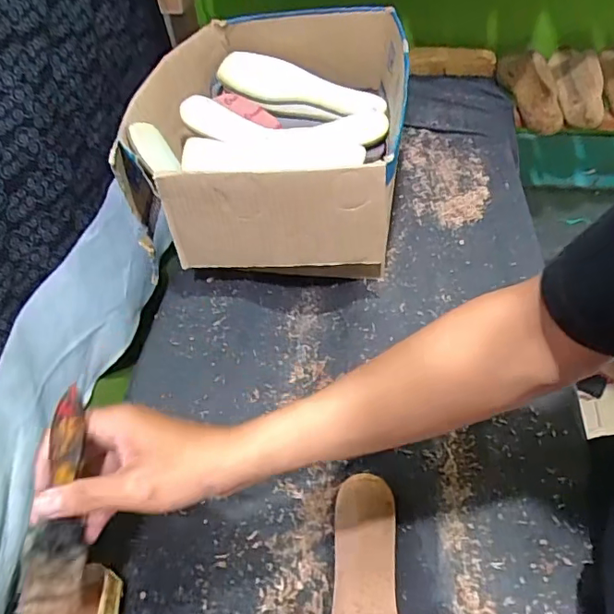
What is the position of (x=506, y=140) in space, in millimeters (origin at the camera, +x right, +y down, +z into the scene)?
(306, -255, 778)

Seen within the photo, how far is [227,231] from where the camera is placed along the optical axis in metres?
0.547

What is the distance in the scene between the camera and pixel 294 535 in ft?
1.557

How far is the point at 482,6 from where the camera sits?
1012mm

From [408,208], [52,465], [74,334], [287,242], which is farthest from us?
[74,334]

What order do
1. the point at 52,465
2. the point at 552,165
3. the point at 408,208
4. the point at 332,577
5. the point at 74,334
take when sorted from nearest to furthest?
the point at 52,465
the point at 332,577
the point at 408,208
the point at 74,334
the point at 552,165

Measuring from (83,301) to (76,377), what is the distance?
119mm

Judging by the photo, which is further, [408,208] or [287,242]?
[408,208]

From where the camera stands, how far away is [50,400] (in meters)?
0.731

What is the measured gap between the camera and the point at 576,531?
1.456 feet

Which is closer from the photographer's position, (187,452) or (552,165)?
(187,452)

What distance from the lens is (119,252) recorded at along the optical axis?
852mm

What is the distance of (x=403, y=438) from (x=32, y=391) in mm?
547

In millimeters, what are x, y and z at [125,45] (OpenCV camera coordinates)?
(-290, -417, 812)

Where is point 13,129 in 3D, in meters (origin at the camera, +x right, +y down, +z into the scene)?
(-0.342, -0.207, 0.597)

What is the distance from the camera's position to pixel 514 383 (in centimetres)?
36.0

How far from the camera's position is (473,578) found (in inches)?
17.00

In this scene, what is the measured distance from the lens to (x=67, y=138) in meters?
0.687

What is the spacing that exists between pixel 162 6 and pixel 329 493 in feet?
2.430

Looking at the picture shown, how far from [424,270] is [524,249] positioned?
0.420 feet

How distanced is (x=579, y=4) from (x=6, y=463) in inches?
50.52

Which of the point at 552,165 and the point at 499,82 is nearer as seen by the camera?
the point at 499,82

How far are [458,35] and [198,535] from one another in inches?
43.37
